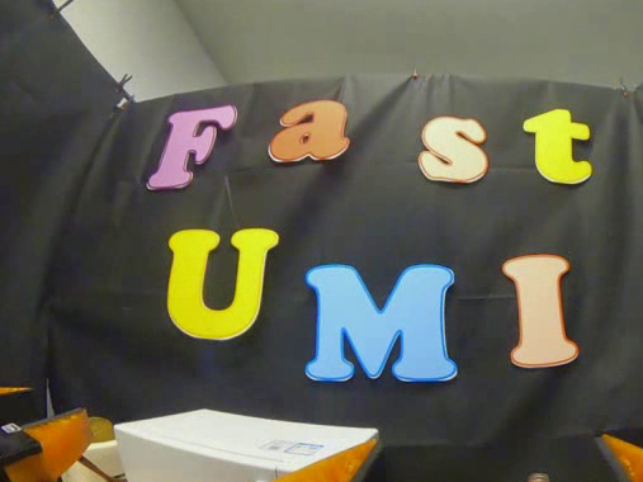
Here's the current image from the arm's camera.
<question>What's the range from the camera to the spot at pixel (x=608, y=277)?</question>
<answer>747mm</answer>
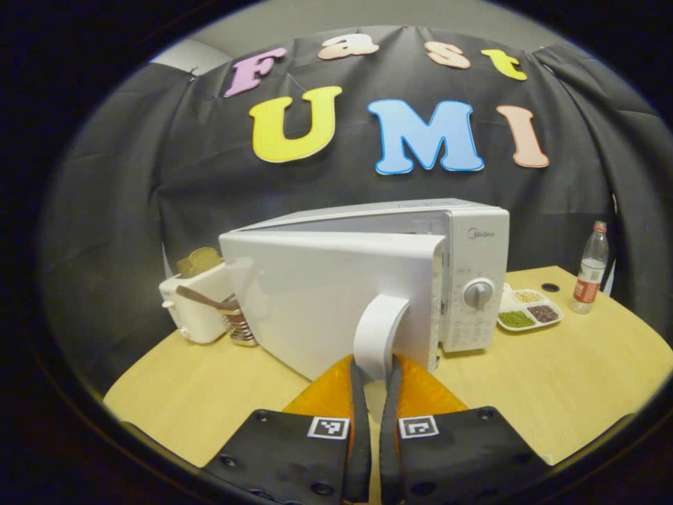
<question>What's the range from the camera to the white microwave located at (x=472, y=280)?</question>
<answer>253mm</answer>
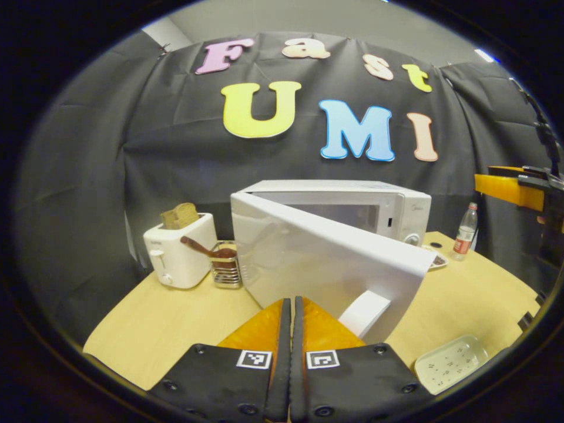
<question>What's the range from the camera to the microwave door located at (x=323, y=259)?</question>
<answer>157mm</answer>
